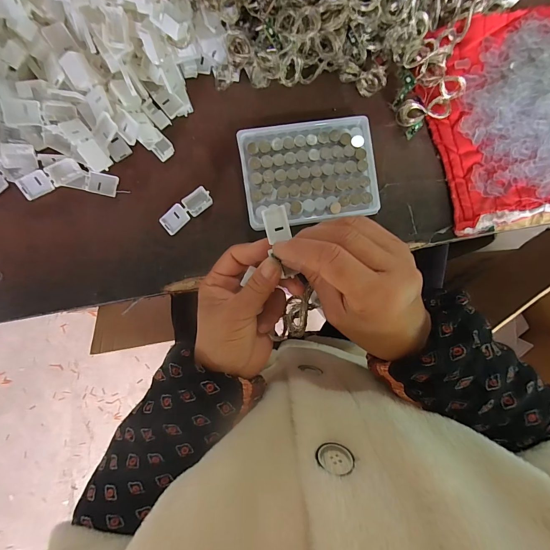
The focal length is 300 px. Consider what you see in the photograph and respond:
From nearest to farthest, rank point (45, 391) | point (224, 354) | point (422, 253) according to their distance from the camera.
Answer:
point (224, 354) → point (422, 253) → point (45, 391)

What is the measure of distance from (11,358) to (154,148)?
1103 millimetres

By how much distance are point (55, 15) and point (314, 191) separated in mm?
268

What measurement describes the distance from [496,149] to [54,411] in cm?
130.1

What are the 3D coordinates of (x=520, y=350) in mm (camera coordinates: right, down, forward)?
(754, 230, 926)

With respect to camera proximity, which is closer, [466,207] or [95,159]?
[95,159]

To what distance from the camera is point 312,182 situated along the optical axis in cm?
29.5

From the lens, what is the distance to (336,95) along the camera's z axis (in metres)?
0.317

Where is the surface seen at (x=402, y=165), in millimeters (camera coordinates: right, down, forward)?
(135, -116, 320)

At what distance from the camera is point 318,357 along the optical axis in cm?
32.0

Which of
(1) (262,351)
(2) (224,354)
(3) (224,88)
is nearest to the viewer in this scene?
(2) (224,354)

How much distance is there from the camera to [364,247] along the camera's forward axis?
0.193 meters

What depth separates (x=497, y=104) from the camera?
1.029 feet

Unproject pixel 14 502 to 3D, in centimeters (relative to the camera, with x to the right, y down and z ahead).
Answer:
(-84.8, 74.0, 99.7)

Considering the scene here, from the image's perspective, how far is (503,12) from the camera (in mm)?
315

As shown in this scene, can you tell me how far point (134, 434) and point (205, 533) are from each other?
0.388ft

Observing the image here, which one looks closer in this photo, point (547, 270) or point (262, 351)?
point (262, 351)

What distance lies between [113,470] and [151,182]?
0.263 meters

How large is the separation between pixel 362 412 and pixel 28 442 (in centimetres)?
124.3

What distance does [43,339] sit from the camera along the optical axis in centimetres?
99.4

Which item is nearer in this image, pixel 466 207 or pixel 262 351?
pixel 262 351

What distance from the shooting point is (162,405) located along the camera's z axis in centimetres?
24.6

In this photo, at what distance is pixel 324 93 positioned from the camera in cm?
31.7
